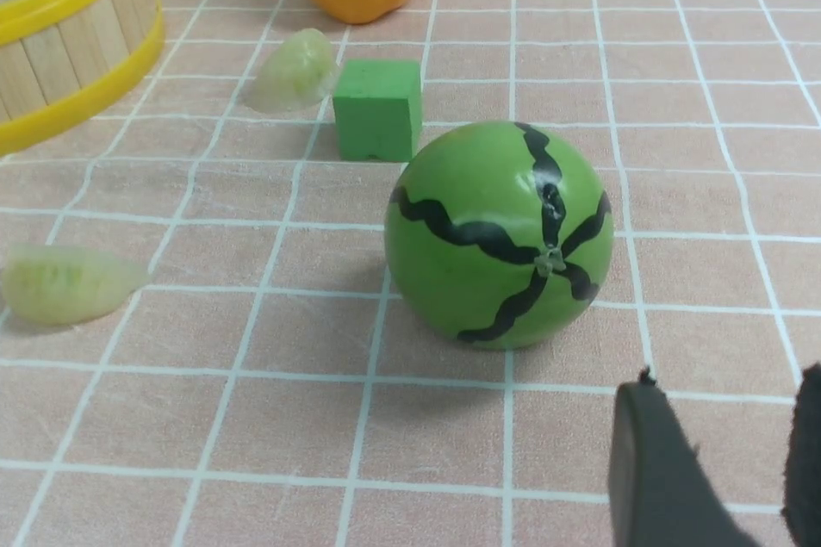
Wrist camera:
1. Suppose the green dumplings seen at (68, 282) is dragged straight away from the watermelon seen at (498, 232). Which way does it move in the camera's view, right or left?
Left
2. Want the green dumplings seen at (68, 282) farther from the image centre? Push it from which side, right or left?
Right
